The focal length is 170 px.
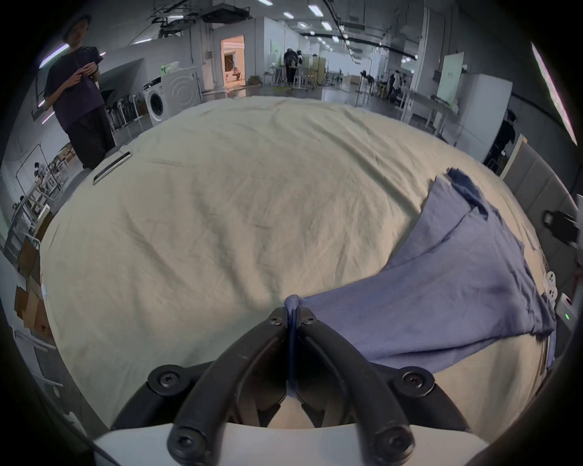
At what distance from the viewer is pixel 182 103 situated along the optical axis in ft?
4.913

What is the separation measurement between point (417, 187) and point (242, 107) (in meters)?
0.647

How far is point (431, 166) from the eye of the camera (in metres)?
0.323

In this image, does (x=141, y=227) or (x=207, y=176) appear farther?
(x=207, y=176)

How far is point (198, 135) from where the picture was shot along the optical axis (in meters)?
0.361

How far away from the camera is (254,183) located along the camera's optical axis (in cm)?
23.2

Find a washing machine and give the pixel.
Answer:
(172, 94)

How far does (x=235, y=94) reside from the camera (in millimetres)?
3644

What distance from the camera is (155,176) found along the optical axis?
0.252 m

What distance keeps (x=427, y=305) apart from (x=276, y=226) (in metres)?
0.188

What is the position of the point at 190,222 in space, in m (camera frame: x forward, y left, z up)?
(0.188, 0.124, 0.014)

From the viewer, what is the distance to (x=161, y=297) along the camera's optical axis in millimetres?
132

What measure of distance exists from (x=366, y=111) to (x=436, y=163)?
0.458 metres

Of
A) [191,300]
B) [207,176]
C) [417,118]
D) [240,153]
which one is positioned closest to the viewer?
[191,300]

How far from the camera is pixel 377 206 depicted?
21.3cm

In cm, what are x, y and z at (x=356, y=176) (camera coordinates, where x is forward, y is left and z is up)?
(25.2, -10.2, 9.1)

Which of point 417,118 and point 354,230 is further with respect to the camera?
point 417,118

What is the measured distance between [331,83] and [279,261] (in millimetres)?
7011
